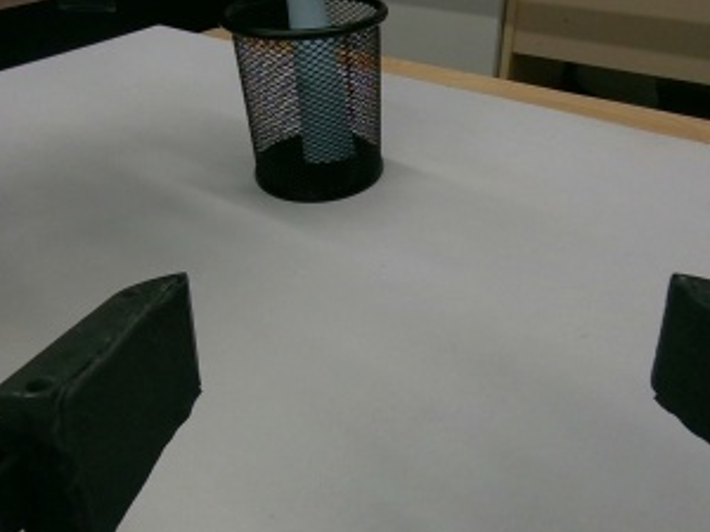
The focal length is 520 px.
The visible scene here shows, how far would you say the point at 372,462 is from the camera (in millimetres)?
179

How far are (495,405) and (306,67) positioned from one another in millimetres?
185

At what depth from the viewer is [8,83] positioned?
504 mm

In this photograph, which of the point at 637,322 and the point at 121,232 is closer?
the point at 637,322

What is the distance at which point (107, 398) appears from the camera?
0.067 m

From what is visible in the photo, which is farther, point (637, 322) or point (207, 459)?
point (637, 322)

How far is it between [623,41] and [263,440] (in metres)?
1.428

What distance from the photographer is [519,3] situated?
4.432ft

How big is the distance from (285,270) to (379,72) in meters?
0.126

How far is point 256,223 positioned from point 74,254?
9.8 centimetres

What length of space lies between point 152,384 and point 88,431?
1.4 centimetres

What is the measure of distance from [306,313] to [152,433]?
0.522 feet

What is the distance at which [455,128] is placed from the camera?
0.380 m

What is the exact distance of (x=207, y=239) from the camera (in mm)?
286

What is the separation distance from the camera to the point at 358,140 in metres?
0.297

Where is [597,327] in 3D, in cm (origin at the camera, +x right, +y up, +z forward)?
(10.6, -2.7, 21.9)

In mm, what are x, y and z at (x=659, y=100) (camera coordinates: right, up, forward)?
(1053, 574, 1716)

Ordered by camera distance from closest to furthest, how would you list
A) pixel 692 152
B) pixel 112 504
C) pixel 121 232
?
pixel 112 504
pixel 121 232
pixel 692 152

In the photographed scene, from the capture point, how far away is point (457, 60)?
1.492 meters

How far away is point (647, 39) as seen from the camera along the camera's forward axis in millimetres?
1219

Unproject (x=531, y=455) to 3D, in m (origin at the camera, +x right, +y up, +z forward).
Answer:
(0.061, -0.066, 0.176)

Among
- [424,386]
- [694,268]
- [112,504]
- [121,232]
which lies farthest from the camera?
[121,232]

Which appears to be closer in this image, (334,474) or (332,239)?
(334,474)
